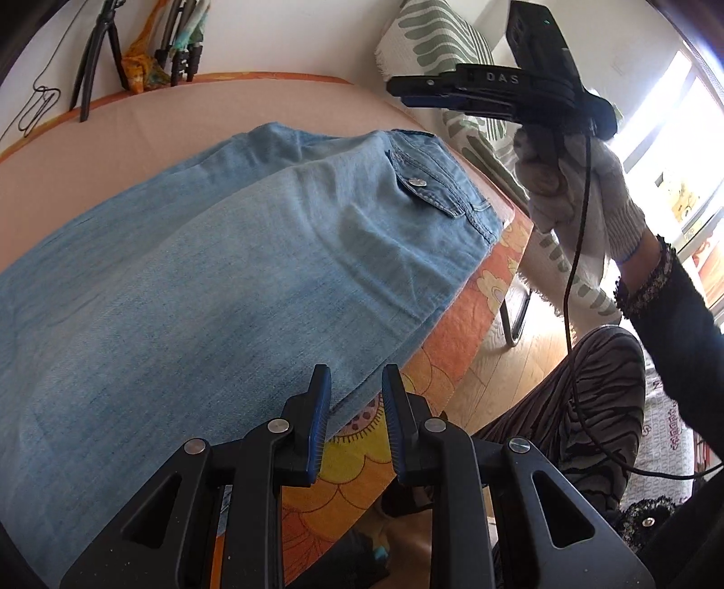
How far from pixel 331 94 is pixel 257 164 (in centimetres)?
39.3

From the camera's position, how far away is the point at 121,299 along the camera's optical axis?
116mm

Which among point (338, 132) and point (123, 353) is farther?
point (338, 132)

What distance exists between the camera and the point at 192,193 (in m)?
0.175

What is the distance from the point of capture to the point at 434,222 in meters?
0.249

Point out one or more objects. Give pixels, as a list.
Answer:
- dangling cable (576, 257)

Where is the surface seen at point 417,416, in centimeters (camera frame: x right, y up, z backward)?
(2.0, -3.8, -8.5)

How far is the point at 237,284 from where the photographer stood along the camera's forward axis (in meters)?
0.147

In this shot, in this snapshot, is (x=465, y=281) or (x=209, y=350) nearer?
(x=209, y=350)

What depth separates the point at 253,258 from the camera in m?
0.158

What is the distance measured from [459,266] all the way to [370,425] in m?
0.156

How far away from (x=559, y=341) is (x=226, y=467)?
4.607 ft

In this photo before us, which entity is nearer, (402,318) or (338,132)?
(402,318)

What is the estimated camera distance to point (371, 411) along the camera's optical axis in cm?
14.7

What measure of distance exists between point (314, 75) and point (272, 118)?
1.263 ft

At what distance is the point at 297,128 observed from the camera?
0.313 metres

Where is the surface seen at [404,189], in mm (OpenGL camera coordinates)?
(47, 110, -258)

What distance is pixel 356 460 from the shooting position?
0.431ft
